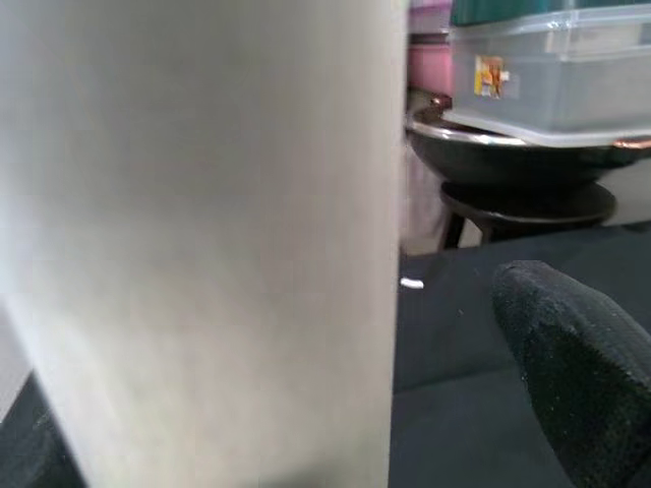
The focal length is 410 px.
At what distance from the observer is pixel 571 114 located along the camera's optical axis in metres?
0.478

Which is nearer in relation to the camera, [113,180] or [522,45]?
[113,180]

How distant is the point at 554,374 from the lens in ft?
0.233

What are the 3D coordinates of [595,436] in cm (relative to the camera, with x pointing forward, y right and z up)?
(6.3, 4.1, -3.0)

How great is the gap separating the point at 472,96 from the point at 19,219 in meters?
0.695

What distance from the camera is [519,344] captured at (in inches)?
3.19

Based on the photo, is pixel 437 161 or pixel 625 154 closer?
pixel 625 154

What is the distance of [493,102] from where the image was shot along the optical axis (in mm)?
588

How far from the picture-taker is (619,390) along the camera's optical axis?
0.059 metres

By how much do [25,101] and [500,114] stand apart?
0.628m

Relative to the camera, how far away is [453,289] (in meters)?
0.374

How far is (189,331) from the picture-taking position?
0.157 ft

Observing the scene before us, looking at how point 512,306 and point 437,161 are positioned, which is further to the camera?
point 437,161

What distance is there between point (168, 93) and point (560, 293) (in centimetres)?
7.3

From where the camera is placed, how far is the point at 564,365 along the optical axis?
69 millimetres

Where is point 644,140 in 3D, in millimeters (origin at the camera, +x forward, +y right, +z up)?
(477, 372, 119)

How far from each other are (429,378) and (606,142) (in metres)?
0.386
